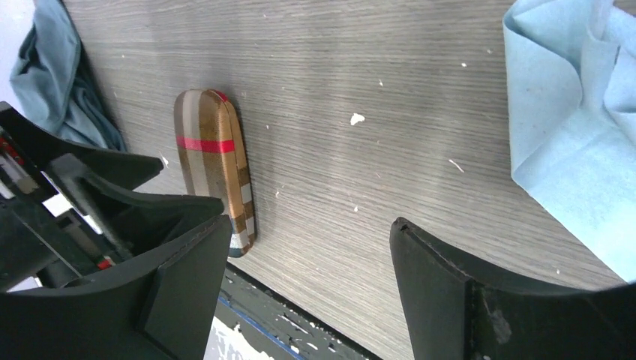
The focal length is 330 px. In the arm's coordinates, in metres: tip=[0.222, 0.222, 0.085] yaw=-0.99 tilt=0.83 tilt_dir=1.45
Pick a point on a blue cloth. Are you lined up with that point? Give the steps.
Blue cloth: at (49, 79)
Going straight down, the gripper lands at: (386, 179)
Gap right in the image ≈ -0.437 m
Gap up in the image ≈ 0.048 m
Image right, in the arm's axes = (cos(yaw), sin(yaw)) = (cos(-0.99), sin(-0.99)) = (0.549, -0.836)
Image up, in the arm's axes = (-sin(yaw), cos(yaw)) = (0.836, 0.549)
Move = gap right · image right + gap up · image up = -0.437 · (0.549, -0.836) + 0.048 · (0.836, 0.549) = (-0.200, 0.392) m
New position = tip + move = (0.222, 0.222) + (-0.200, 0.392) = (0.022, 0.614) m
Length of the move = √((-0.200)² + 0.392²) = 0.440 m
Lined up (within 0.02 m)? 0.440 ≥ 0.02, so no
